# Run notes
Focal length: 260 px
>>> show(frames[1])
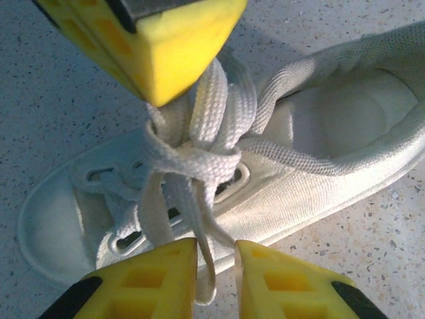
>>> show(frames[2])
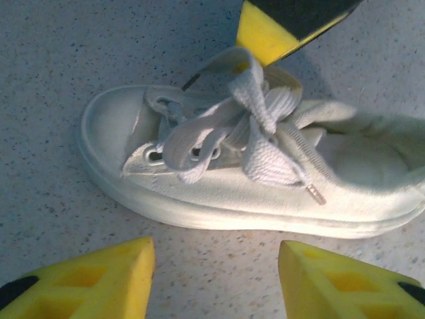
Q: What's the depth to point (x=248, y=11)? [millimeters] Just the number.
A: 129
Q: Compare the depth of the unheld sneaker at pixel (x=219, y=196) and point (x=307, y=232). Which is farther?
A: point (x=307, y=232)
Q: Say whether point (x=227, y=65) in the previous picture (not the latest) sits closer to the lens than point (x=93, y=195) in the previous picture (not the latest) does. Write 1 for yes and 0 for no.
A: 1
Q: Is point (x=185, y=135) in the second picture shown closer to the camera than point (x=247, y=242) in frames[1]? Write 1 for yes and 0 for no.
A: 0
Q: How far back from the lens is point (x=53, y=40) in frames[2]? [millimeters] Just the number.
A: 268
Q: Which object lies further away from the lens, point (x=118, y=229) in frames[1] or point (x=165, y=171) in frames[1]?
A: point (x=118, y=229) in frames[1]
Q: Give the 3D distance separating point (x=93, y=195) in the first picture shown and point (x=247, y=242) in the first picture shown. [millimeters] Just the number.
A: 91
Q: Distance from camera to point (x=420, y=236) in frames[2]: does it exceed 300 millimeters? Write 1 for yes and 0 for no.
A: 0
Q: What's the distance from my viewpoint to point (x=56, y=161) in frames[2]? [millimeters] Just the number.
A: 219
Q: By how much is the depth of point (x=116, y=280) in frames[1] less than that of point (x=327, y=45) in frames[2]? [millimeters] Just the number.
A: 201
